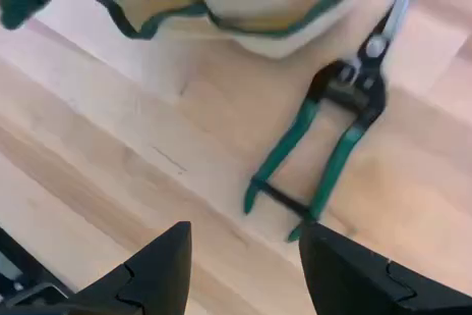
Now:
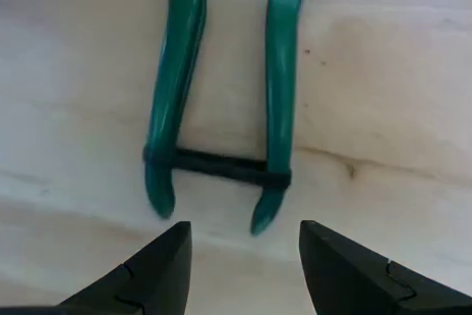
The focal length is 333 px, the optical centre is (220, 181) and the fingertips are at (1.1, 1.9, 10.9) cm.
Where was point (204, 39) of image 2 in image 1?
[303, 137]
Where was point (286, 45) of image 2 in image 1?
[341, 158]
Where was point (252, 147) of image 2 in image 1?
[304, 198]
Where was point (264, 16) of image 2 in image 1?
[337, 141]
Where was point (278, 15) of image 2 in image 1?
[343, 143]
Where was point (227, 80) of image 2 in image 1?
[305, 160]
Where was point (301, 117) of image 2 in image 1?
[334, 195]
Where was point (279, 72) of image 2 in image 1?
[332, 169]
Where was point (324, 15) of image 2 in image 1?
[365, 152]
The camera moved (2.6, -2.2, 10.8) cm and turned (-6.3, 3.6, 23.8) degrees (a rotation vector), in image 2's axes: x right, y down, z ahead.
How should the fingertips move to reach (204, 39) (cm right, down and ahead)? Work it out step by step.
Match in image 1: (303, 137)
Lens distortion: small
Corrected for the turn = (303, 137) rotated by (6.3, -3.6, -23.8) degrees = (251, 75)
Shift in x = 251 - 204 = 47 px
Pixels from centre = 251 - 220 = 31 px
Depth = (focal length * move right - pixels from centre * move ahead) / shift = (333 * 2.6 - 31 * 10.8) / 47 = (865.8 - 334.8) / 47 = 531 / 47 = 11.3 cm
Right of the camera = (x - centre x) * depth / focal length = (204 - 220) * 11.3 / 333 = -0.5 cm
Down from the camera = (y - centre y) * depth / focal length = (39 - 181) * 11.3 / 333 = -4.8 cm
Offset = (right, down, depth) - fingertips = (-0.5, -4.8, 11.3) - (1.1, 1.9, 10.9) = (-1.6, -6.7, 0.4) cm
Between the fingers? no
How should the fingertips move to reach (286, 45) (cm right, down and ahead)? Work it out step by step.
Match in image 1: (341, 158)
Lens distortion: small
Corrected for the turn = (341, 158) rotated by (6.3, -3.6, -23.8) degrees = (294, 80)
Shift in y = 80 - 45 = 35 px
Pixels from centre = 80 - 181 = -101 px
Depth = (focal length * move down - pixels from centre * move ahead) / shift = (333 * (-2.2) - (-101) * 10.8) / 35 = (-732.6 - (-1090.8)) / 35 = 358.2 / 35 = 10.2 cm
Right of the camera = (x - centre x) * depth / focal length = (286 - 220) * 10.2 / 333 = 2.0 cm
Down from the camera = (y - centre y) * depth / focal length = (45 - 181) * 10.2 / 333 = -4.2 cm
Offset = (right, down, depth) - fingertips = (2.0, -4.2, 10.2) - (1.1, 1.9, 10.9) = (0.9, -6.1, -0.7) cm
Between the fingers? no
